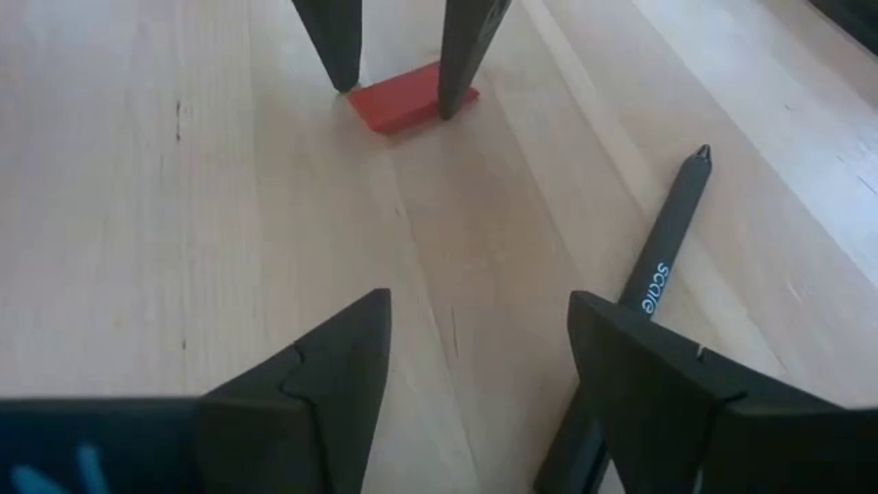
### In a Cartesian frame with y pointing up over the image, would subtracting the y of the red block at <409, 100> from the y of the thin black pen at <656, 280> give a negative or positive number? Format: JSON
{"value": "negative"}

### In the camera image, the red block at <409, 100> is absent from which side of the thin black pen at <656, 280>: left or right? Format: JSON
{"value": "right"}

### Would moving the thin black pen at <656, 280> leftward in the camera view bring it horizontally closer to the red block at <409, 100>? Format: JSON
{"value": "yes"}

